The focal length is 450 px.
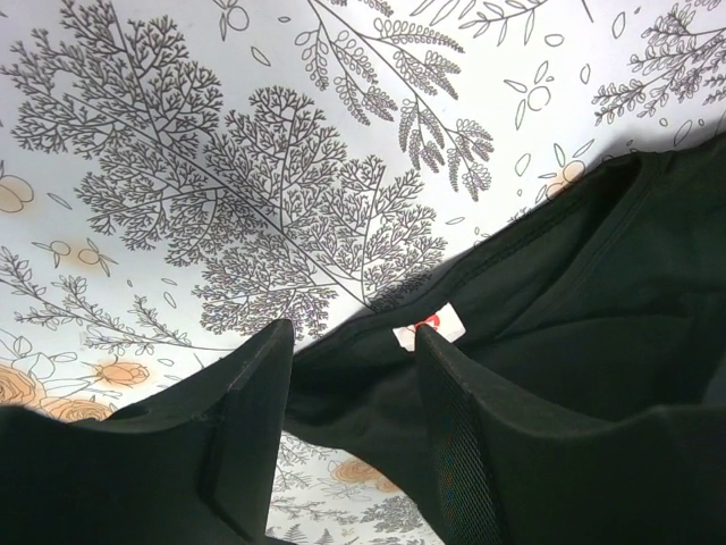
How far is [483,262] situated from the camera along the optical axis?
190mm

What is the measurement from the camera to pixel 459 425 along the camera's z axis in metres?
0.08

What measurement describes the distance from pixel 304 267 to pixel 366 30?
0.287 ft

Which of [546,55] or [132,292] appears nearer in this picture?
[546,55]

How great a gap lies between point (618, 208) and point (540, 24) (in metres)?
0.08

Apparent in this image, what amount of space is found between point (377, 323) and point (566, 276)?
0.287ft

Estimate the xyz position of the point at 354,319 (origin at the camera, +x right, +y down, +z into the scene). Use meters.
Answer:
(0.000, 0.019, 0.201)

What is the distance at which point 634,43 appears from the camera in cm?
13.9

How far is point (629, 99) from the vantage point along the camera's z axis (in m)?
0.15

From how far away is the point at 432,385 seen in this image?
111mm

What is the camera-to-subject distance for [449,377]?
0.10 m

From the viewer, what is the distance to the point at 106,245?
0.15 meters

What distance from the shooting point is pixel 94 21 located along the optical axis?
0.368 feet

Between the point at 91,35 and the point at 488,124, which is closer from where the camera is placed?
the point at 91,35

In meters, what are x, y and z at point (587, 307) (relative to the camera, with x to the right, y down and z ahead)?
(0.115, 0.015, 0.219)

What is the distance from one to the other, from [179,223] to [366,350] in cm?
10.3
